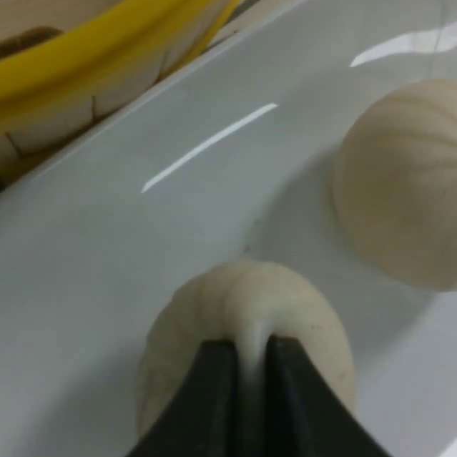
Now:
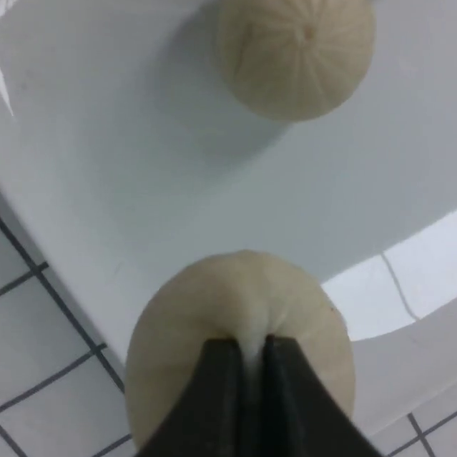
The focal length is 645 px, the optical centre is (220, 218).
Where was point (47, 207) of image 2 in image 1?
out of view
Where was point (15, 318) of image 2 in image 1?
out of view
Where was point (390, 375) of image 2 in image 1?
out of view
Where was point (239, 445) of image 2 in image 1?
on the gripper
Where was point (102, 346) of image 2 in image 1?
out of view
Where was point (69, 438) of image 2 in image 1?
out of view
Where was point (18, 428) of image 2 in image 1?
out of view
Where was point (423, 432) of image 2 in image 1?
out of view
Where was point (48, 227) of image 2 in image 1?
out of view
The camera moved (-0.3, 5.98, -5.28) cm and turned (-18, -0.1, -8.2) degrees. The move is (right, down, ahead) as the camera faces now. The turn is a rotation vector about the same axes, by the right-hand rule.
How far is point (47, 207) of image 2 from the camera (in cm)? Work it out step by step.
Same point in image 1: out of view, so can't triangulate
Estimated depth ≈ 21.9 cm
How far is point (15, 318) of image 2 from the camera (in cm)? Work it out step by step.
Same point in image 1: out of view, so can't triangulate
Estimated depth ≈ 23.6 cm
